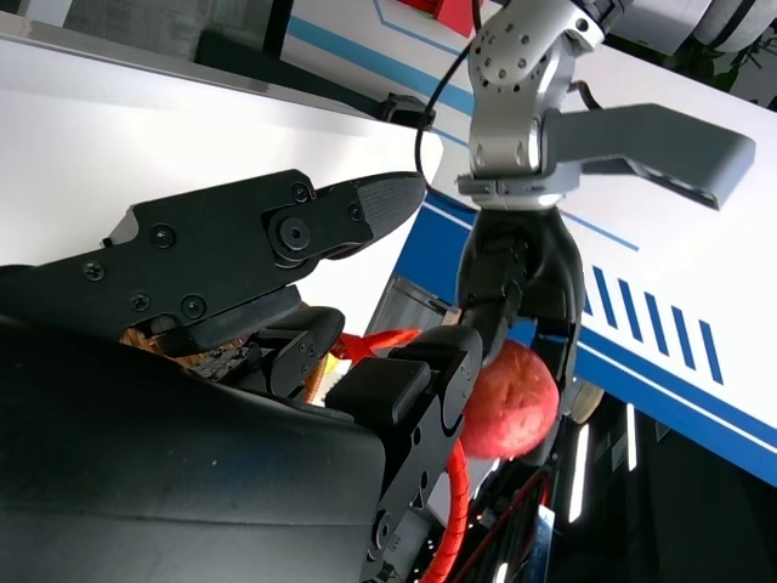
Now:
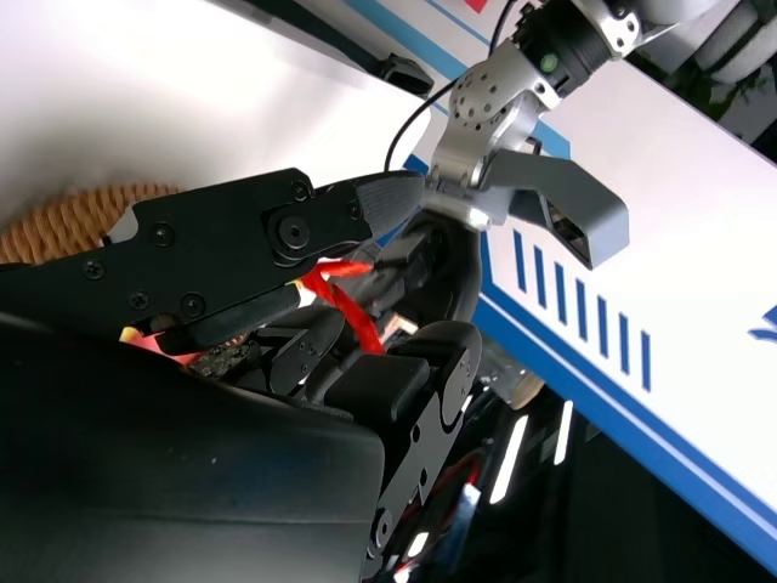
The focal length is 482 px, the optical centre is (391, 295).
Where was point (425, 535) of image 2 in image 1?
[505, 565]
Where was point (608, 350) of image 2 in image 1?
[668, 347]
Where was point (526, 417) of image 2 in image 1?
[587, 426]
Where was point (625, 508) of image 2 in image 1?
[716, 509]
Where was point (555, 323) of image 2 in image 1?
[605, 328]
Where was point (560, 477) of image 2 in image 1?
[638, 484]
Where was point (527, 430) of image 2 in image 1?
[591, 439]
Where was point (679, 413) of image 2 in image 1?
[760, 402]
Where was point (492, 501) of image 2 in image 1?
[570, 519]
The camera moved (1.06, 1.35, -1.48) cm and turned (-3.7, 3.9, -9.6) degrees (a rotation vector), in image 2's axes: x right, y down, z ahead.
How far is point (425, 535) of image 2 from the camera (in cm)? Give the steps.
Same point in image 1: (505, 565)
Lens distortion: small
Without the rotation = (505, 565) rotated by (3.7, -3.9, 9.6) degrees = (426, 535)
Parallax in x = 426 - 425 = 1 px, too small to triangulate
Depth by eye ≈ 437.6 cm
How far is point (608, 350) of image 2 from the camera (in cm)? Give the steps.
Same point in image 1: (668, 347)
Lens distortion: small
Without the rotation = (668, 347) rotated by (3.7, -3.9, 9.6) degrees = (615, 355)
Parallax in x = 615 - 608 = 7 px, too small to triangulate
Depth by eye ≈ 117.4 cm
